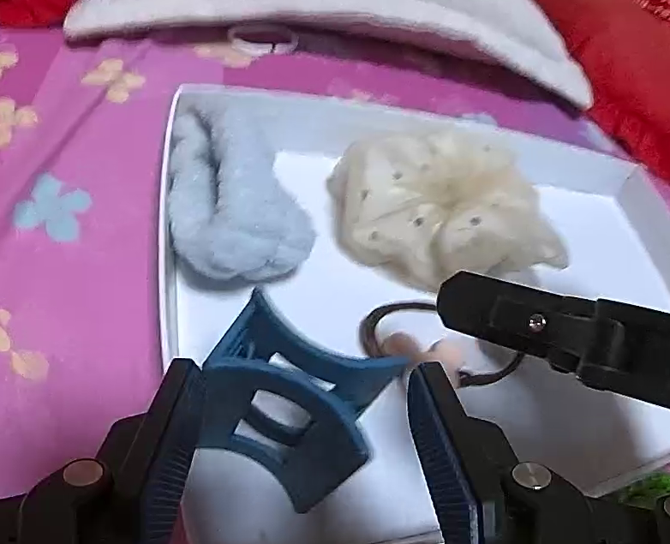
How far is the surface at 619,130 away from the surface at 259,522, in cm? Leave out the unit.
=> 46.4
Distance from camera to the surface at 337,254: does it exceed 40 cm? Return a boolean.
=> False
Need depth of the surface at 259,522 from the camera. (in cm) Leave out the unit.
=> 15.8
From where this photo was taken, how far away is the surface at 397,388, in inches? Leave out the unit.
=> 8.1
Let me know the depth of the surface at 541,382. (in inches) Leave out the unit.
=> 9.1
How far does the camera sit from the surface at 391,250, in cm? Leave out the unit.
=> 22.8
